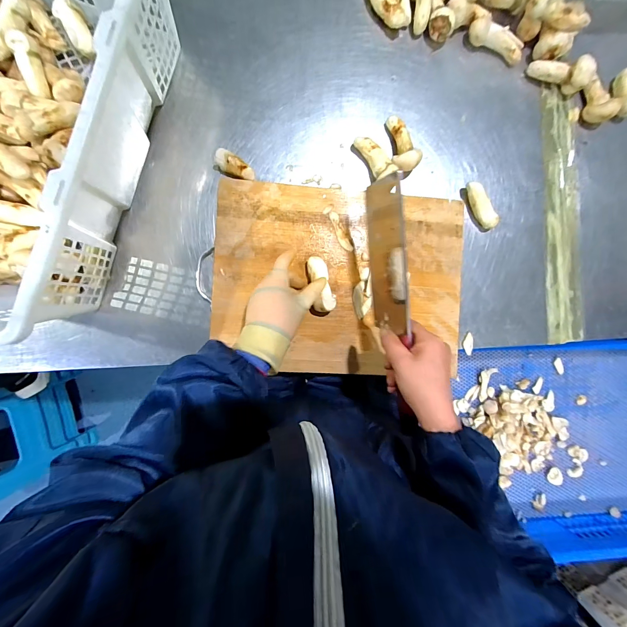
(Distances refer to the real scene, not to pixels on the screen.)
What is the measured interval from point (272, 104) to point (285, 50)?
8.9 cm

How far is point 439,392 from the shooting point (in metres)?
0.322

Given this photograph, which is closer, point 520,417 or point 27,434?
point 520,417

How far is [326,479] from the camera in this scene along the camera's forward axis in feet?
0.636

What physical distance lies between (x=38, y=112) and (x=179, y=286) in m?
0.257

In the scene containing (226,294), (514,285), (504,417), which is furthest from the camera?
(504,417)

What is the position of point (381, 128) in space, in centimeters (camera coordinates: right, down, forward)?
(10.8, -29.4, 48.0)

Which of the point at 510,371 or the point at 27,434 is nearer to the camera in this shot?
the point at 510,371

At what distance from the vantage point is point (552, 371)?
67.5cm

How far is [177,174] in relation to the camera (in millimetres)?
456

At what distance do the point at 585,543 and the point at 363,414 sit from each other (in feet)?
1.921

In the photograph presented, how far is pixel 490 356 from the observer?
26.07 inches

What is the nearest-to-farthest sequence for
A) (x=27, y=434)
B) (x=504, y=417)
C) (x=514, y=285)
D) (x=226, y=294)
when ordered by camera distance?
(x=226, y=294) < (x=514, y=285) < (x=504, y=417) < (x=27, y=434)

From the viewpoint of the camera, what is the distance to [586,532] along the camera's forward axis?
0.636 meters

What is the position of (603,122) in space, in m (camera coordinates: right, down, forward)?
(0.499, -0.328, 0.515)

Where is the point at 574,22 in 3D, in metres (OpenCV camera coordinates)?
(0.401, -0.447, 0.456)

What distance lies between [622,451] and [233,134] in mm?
1013

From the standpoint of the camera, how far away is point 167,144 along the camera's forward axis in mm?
453

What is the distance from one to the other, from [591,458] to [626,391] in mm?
171

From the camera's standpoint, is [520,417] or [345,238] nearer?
[345,238]

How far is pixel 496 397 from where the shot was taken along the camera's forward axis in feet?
2.145

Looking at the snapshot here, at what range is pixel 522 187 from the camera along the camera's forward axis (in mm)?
500
